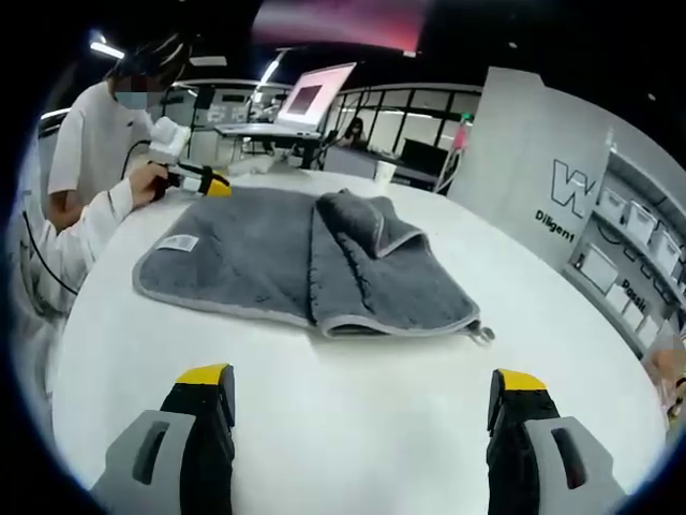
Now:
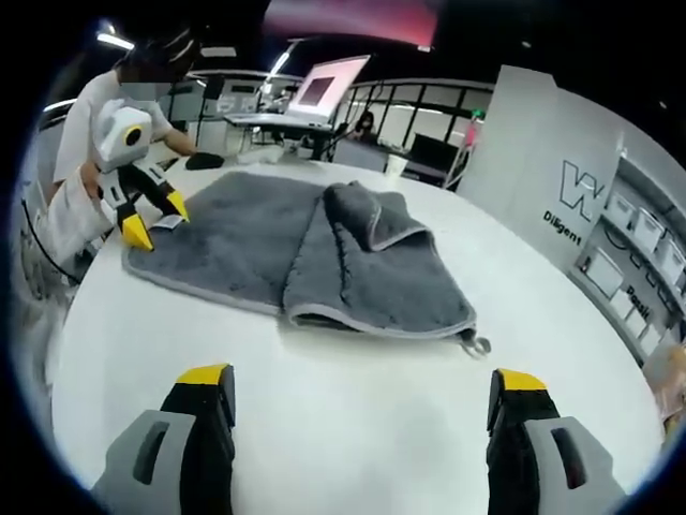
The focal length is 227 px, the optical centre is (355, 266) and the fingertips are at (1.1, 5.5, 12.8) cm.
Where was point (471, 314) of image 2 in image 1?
[475, 308]
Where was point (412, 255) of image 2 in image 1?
[411, 258]
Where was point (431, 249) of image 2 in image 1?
[426, 250]
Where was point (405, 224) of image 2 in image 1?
[402, 229]
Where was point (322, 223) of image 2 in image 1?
[323, 234]
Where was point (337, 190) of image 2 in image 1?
[333, 199]
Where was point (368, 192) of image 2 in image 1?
[362, 200]
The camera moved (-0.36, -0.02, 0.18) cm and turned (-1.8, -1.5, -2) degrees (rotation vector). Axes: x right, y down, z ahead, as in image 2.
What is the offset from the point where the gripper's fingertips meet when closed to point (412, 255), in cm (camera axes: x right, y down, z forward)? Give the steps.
In image 1: (411, 258)
Lens distortion: small
Corrected for the turn = (411, 258) rotated by (1.8, 1.5, 2) degrees = (418, 253)
Disparity in x = 418 - 412 = 6 px, too small to triangulate
Estimated depth: about 24.8 cm
Right of the camera = (x - centre x) * depth / focal length = (412 - 355) * 24.8 / 227 = 6.2 cm
Down from the camera = (y - centre y) * depth / focal length = (255 - 266) * 24.8 / 227 = -1.2 cm
Offset = (right, down, depth) - fingertips = (6.2, -1.2, 24.8) - (1.1, 5.5, 12.8) = (5.1, -6.7, 12.0) cm
Would closing now pinch that exact spot? no
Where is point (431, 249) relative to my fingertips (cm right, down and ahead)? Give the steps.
In image 1: (426, 250)
Lens distortion: small
Corrected for the turn = (426, 250) rotated by (1.8, 1.5, 2) degrees = (433, 245)
Disparity in y = 245 - 249 = -4 px, too small to triangulate
Estimated depth: about 25.8 cm
Right of the camera: about 8.9 cm
Down from the camera: about -2.0 cm
Offset = (right, down, depth) - fingertips = (8.9, -2.0, 25.8) - (1.1, 5.5, 12.8) = (7.8, -7.5, 13.0) cm
Would closing now pinch that exact spot? no
